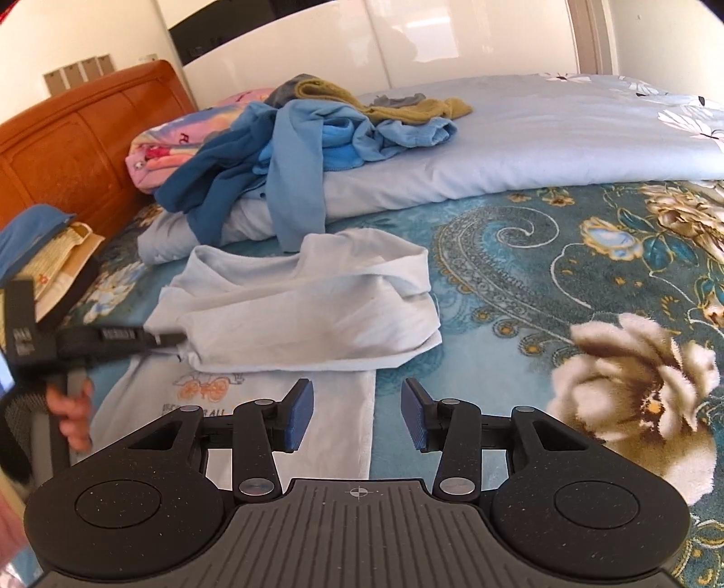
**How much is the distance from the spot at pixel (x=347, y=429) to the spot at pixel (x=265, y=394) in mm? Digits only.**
82

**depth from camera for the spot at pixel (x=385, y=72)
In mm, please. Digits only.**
1358

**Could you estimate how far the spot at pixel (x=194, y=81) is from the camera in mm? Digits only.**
1389

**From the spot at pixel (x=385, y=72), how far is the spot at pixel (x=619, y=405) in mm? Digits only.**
1714

